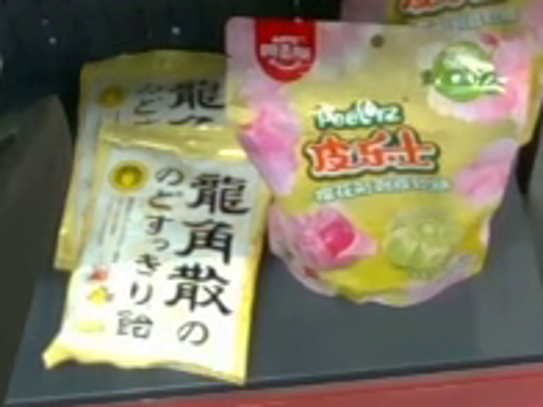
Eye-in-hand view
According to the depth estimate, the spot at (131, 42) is 28.5 in from the camera.
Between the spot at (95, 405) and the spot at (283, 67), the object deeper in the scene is the spot at (95, 405).
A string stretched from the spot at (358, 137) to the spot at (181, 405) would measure 8.6 in.
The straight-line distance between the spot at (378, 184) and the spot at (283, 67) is 3.8 in.
